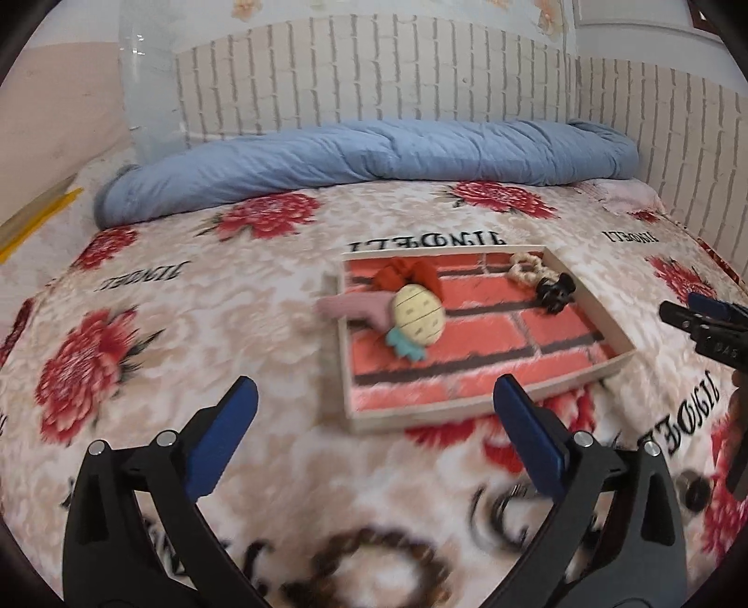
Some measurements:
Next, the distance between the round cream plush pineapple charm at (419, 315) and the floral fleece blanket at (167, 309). 36.4 centimeters
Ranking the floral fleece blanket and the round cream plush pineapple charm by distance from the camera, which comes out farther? the floral fleece blanket
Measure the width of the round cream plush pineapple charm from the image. 6.2 centimeters
